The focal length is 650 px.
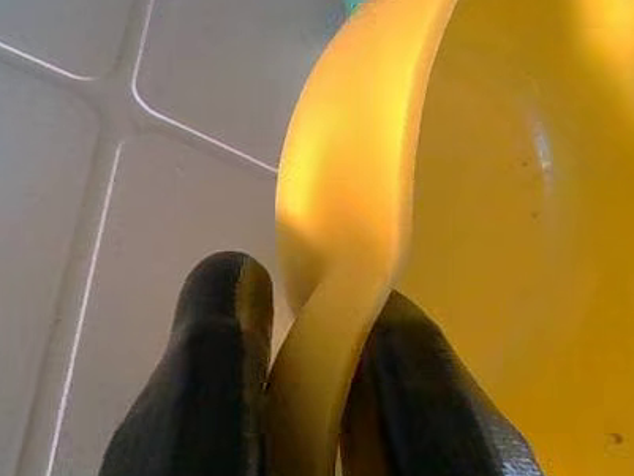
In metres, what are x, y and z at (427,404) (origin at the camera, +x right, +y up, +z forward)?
(0.011, -0.017, 0.066)

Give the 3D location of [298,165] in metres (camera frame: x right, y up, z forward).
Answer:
(-0.003, 0.011, 0.097)

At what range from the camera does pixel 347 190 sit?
0.266ft

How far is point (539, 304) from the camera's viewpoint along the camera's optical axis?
160 mm

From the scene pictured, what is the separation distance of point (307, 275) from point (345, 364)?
0.018m

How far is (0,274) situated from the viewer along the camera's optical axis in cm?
11.8

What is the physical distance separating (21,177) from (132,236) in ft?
0.086

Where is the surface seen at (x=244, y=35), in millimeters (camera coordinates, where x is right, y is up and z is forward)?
(-22, 60, 190)

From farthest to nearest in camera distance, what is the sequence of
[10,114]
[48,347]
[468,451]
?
[10,114], [48,347], [468,451]

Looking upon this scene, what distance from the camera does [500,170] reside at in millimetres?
158

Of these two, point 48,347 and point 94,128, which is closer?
point 48,347

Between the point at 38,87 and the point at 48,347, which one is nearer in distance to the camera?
the point at 48,347

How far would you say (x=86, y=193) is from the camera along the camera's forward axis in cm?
13.7

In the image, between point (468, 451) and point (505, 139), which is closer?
point (468, 451)

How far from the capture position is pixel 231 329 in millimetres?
70

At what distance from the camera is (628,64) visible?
0.152 m

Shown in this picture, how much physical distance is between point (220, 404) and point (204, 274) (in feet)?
0.084

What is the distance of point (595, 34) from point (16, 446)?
0.144 m

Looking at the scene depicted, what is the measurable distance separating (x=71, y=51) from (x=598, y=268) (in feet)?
0.461

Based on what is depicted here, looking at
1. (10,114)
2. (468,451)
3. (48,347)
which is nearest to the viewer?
(468,451)

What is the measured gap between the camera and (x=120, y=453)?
0.203 ft

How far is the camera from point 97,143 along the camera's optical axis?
14.5cm
